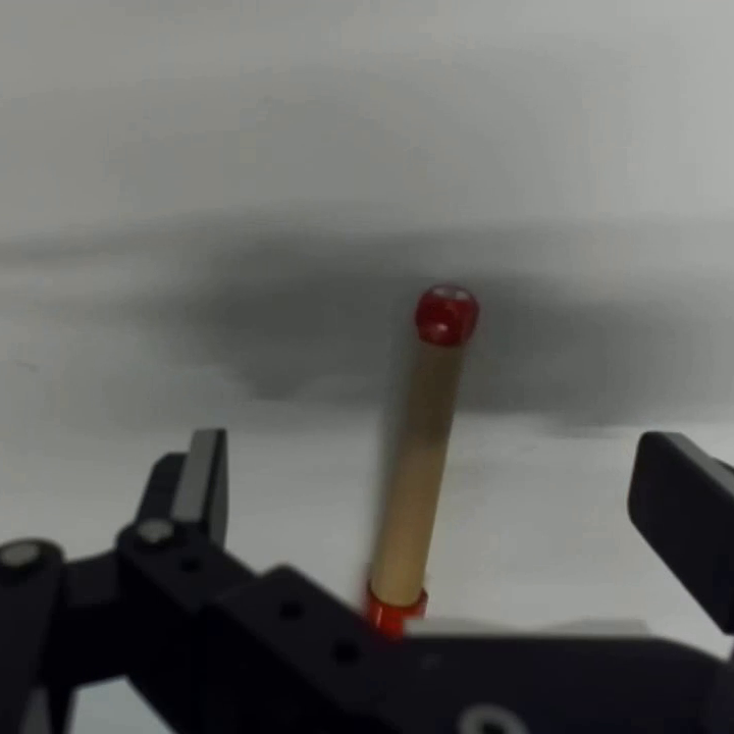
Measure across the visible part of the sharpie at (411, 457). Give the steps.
Real size ≈ 1.6 cm
Endpoints: (386, 453), (446, 464)
Apparent size = √((446 − 386)² + (464 − 453)²) = 61 px
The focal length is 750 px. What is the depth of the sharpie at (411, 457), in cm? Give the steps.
Distance = focal length × real size / apparent size = 750 × 1.6 / 61 = 19.7 cm
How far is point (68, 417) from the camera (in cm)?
21.1
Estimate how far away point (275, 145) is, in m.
0.17
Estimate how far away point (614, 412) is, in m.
0.18
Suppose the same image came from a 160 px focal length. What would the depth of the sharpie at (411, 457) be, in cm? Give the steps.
Distance = focal length × real size / apparent size = 160 × 1.6 / 61 = 4.2 cm
